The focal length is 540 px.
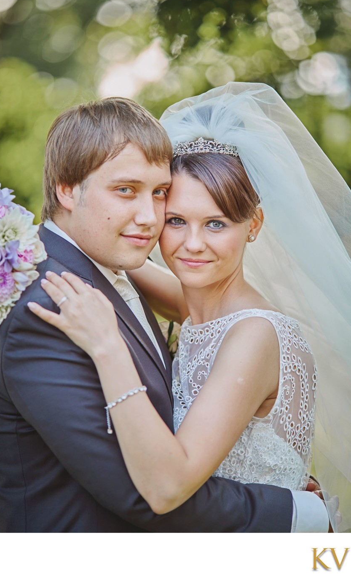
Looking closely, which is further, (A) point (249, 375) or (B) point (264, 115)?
(B) point (264, 115)

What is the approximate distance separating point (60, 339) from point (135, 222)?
0.71 m

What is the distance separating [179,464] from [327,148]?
5131mm

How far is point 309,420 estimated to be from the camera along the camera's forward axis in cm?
279

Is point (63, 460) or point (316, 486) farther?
point (316, 486)

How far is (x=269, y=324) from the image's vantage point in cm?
258

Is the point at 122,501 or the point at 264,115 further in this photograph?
the point at 264,115

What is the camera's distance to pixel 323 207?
2.88m

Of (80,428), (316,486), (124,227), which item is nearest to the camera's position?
(80,428)

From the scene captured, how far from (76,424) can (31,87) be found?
555cm

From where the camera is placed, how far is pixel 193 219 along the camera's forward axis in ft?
9.08

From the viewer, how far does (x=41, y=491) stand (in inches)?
91.7

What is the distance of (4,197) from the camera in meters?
2.19

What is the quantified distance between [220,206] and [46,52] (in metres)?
5.27

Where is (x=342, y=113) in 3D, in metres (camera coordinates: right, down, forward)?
(1.93, -2.03, 6.29)

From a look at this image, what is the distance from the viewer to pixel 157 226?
8.81 ft

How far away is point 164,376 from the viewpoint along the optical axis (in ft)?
8.53

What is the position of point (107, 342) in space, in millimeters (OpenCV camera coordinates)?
(-263, 207, 2109)

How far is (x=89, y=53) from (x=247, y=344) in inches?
223

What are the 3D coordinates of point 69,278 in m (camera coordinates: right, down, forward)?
(-0.44, -0.04, 2.25)

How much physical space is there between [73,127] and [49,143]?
215 millimetres

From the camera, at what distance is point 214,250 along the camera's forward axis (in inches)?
110

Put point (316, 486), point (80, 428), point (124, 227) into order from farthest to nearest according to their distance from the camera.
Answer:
1. point (316, 486)
2. point (124, 227)
3. point (80, 428)
